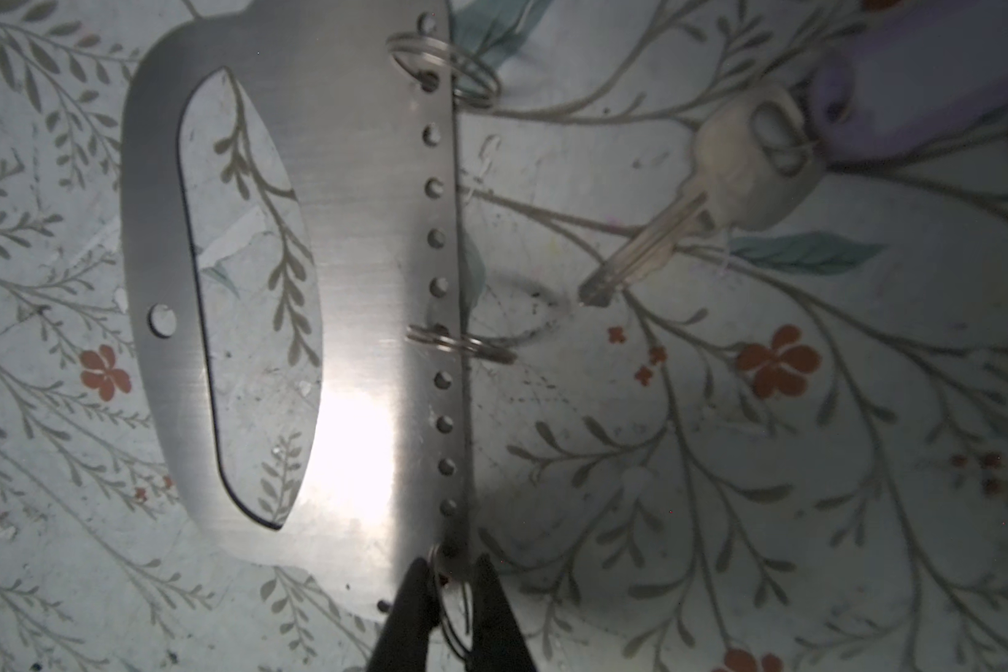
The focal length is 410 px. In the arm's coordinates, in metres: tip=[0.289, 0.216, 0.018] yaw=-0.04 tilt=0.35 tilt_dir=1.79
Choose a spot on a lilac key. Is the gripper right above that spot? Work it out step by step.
Lilac key: at (883, 93)
Where the gripper would land: (459, 557)
Offset right in the picture: about 0.078 m
Offset up in the picture: about 0.097 m
Picture right, in the arm's axes = (cos(yaw), sin(yaw)) = (cos(-0.04), sin(-0.04)) = (0.999, -0.040)
Picture up, in the arm's axes = (-sin(yaw), cos(yaw)) = (0.040, 0.999)
Move = offset right * picture right + offset up * picture up = 0.078 * (0.999, -0.040) + 0.097 * (0.040, 0.999) = (0.082, 0.094) m
New position = tip + move = (0.289, 0.216) + (0.082, 0.094) = (0.371, 0.310) m
Length of the move = sqrt(0.082^2 + 0.094^2) = 0.125 m
Lined up (within 0.02 m)? 0.125 >= 0.02, so no
